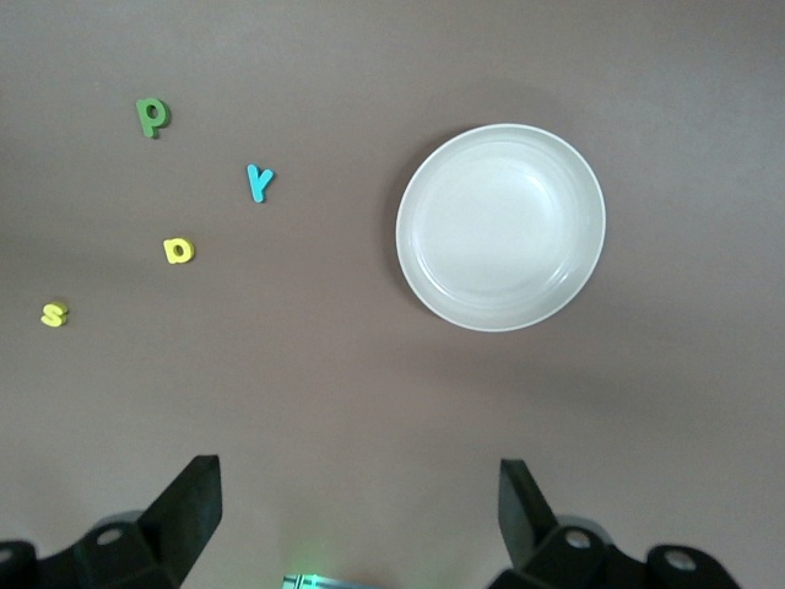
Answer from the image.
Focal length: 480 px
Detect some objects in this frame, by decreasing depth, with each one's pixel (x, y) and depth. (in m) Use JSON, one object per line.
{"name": "white plate", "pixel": [501, 227], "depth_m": 0.464}
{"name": "teal plastic object", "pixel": [259, 179], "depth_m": 0.447}
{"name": "teal plastic object", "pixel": [153, 114], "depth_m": 0.431}

